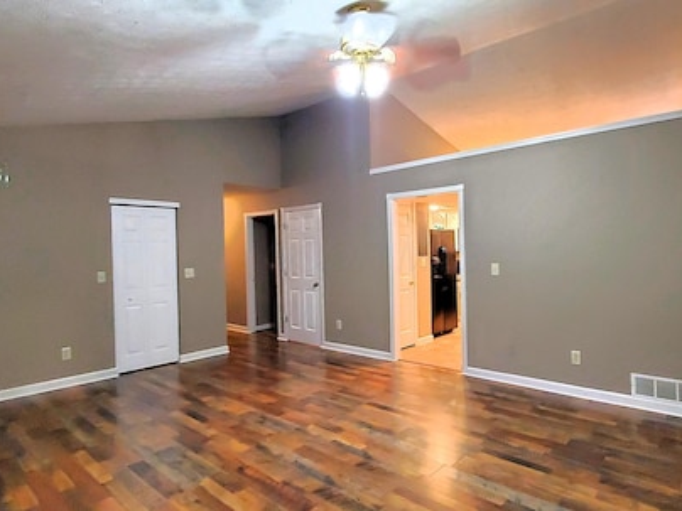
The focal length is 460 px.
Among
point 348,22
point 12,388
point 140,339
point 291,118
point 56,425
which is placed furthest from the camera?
point 291,118

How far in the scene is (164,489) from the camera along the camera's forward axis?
2656 millimetres

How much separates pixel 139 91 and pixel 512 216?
3.47m

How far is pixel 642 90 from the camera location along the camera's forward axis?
458cm

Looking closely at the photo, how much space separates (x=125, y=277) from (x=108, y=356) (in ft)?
2.91

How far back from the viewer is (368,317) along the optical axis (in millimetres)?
5765

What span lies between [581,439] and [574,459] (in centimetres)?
35

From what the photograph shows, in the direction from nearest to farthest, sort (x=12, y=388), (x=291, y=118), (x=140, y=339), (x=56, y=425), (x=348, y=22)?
1. (x=348, y=22)
2. (x=56, y=425)
3. (x=12, y=388)
4. (x=140, y=339)
5. (x=291, y=118)

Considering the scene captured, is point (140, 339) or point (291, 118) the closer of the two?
point (140, 339)

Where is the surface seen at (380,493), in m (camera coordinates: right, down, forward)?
(0.22, 1.29, 2.47)

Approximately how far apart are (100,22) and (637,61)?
4380 millimetres

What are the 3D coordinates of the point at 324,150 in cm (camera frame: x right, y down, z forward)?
(-19, -141, 619)

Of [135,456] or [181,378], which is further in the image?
[181,378]

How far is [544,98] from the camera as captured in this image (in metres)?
5.08

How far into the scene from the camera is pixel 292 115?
663cm

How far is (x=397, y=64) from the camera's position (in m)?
4.70

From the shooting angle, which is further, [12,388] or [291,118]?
[291,118]

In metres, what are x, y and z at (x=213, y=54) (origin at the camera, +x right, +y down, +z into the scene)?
(-0.88, -1.41, 3.29)

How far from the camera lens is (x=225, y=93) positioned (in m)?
4.54

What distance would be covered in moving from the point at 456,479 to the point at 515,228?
8.29ft

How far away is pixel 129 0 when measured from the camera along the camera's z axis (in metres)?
2.28

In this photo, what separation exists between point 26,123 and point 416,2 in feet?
12.4

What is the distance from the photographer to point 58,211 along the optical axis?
4.87m
